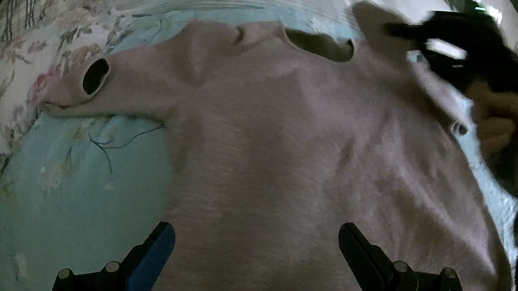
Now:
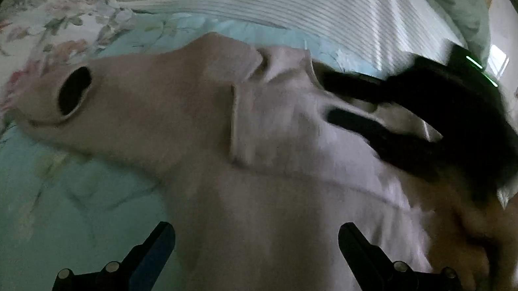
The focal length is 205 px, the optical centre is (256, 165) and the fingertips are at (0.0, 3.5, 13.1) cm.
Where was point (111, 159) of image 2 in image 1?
[127, 114]
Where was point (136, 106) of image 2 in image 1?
[144, 79]
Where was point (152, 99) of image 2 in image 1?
[156, 73]
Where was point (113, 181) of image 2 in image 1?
[128, 127]
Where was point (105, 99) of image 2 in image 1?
[120, 78]
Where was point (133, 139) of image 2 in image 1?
[143, 99]
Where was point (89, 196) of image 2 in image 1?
[109, 141]
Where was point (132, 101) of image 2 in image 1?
[141, 77]
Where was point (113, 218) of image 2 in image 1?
[127, 153]
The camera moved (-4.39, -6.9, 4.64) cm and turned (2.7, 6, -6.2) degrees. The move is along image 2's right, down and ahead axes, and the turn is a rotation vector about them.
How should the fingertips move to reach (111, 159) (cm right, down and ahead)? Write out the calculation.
Same point in image 1: (127, 114)
Lens distortion: too large to triangulate
Estimated depth ≈ 15.8 cm
Right of the camera ≈ -13.8 cm
Down from the camera ≈ -0.6 cm
Offset = (right, down, depth) - fingertips = (-13.8, -0.6, 15.8) - (0.0, 3.5, 13.1) = (-13.8, -4.1, 2.7) cm
Between the fingers? no
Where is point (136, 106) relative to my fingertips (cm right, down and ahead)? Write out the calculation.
Same point in image 1: (144, 79)
Lens distortion: too large to triangulate
Estimated depth ≈ 19.4 cm
Right of the camera ≈ -13.4 cm
Down from the camera ≈ -6.7 cm
Offset = (right, down, depth) - fingertips = (-13.4, -6.7, 19.4) - (0.0, 3.5, 13.1) = (-13.4, -10.2, 6.3) cm
Between the fingers? no
